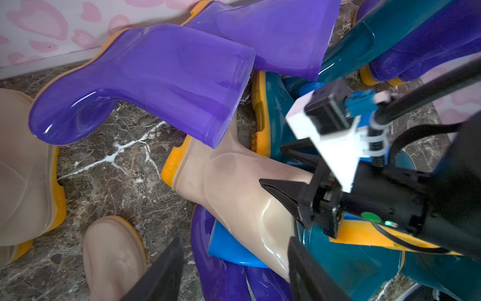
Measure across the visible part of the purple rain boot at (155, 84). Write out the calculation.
True size: about 30.2 cm
Opposite edges: (48, 83), (245, 86)
Apparent size = sqrt((245 - 48)^2 + (86 - 83)^2) = 197 px
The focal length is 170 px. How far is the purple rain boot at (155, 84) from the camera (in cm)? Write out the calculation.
Distance = focal length * true size / apparent size = 170 * 30.2 / 197 = 26.1 cm
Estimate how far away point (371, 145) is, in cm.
13.2
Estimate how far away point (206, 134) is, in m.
0.241
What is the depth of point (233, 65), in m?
0.270
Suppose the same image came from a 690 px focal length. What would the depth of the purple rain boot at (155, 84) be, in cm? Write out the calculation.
Distance = focal length * true size / apparent size = 690 * 30.2 / 197 = 105.8 cm
